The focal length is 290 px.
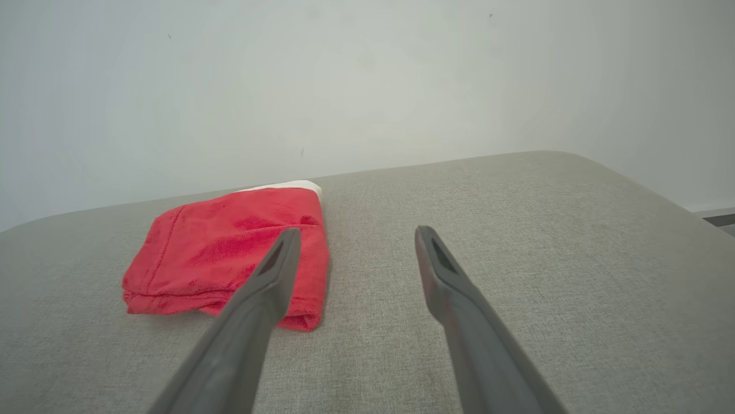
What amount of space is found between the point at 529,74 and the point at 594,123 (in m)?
0.190

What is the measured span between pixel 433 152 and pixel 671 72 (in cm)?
50.2

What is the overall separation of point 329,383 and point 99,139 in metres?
0.752

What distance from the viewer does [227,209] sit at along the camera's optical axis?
0.281 meters

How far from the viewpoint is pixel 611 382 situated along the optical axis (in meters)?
0.150

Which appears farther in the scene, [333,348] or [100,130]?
[100,130]

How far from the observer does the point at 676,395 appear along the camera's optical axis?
0.455 ft

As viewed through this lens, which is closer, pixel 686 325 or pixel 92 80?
pixel 686 325

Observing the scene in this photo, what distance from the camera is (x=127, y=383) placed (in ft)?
0.598

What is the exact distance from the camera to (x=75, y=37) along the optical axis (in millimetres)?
526

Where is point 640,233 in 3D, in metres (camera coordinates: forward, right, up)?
(0.255, 0.254, -0.024)

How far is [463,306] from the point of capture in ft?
0.239

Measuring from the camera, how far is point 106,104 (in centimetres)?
58.0

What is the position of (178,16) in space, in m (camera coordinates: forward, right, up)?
(0.519, -0.336, 0.339)

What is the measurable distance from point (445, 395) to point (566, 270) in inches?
5.69

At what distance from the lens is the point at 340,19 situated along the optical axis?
0.526 metres

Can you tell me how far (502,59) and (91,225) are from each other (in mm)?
741

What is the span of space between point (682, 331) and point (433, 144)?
1.665ft

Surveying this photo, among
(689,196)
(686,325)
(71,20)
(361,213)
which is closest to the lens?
(686,325)

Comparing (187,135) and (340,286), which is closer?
(340,286)

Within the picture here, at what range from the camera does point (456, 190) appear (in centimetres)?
36.0

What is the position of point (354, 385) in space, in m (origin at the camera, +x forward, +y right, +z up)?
(0.168, -0.008, -0.110)

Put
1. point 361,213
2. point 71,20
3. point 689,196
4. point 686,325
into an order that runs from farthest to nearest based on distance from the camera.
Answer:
point 689,196 → point 71,20 → point 361,213 → point 686,325
